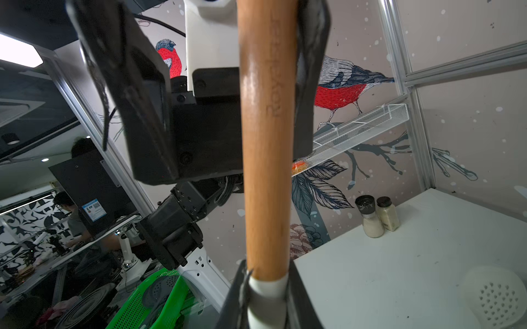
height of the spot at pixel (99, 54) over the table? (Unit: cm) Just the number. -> 56.4
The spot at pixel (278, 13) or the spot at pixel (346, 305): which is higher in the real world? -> spot at pixel (278, 13)
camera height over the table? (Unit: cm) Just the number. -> 52.9
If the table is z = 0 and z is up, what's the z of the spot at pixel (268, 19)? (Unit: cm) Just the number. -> 54.9
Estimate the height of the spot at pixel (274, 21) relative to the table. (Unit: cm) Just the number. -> 54.8
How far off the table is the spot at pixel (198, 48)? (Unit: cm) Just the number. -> 58.9
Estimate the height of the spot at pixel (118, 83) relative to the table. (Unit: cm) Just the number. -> 55.8
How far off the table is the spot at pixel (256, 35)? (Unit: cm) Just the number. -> 54.7
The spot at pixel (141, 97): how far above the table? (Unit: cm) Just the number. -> 55.2
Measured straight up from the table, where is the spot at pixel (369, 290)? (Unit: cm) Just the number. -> 0.0
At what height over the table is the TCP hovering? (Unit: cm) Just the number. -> 46.3
